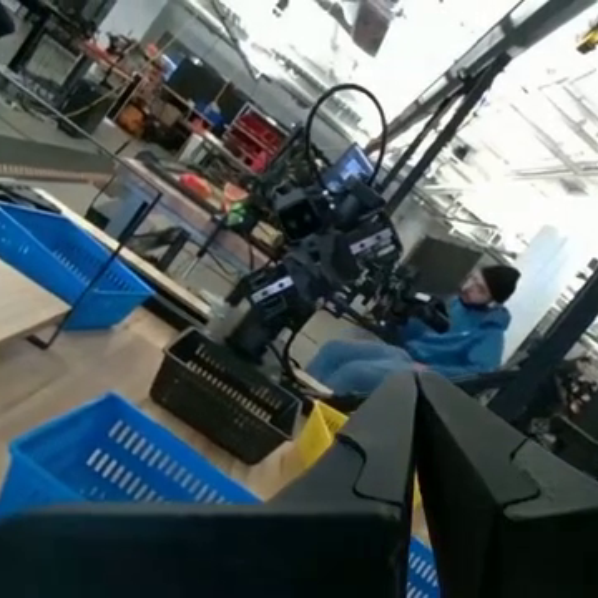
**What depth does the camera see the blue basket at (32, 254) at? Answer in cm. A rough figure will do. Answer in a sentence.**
The distance between the lens and the blue basket at (32, 254) is 52 cm.

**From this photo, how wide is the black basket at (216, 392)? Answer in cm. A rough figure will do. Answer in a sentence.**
The black basket at (216, 392) is roughly 15 cm across.

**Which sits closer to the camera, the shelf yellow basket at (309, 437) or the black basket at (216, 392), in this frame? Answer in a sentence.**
When the shelf yellow basket at (309, 437) and the black basket at (216, 392) are compared by distance to the camera, the closer is the black basket.

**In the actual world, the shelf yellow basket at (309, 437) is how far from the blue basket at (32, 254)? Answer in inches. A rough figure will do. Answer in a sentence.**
distance from the shelf yellow basket at (309, 437) to the blue basket at (32, 254) is roughly 14 in

